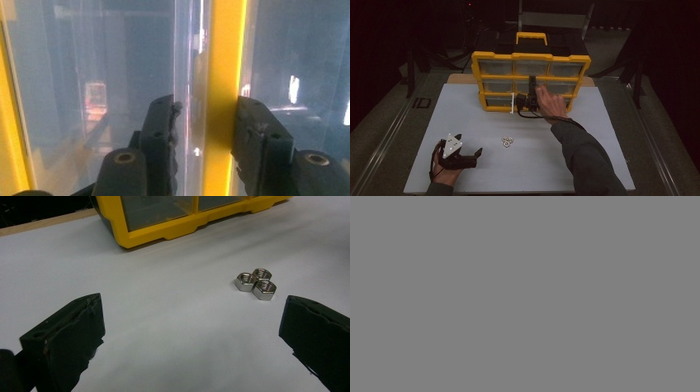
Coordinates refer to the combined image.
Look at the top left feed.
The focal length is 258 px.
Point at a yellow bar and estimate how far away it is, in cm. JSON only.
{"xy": [221, 81], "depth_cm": 9.5}
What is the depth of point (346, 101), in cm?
17.8
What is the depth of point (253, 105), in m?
0.084
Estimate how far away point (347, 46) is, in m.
0.168
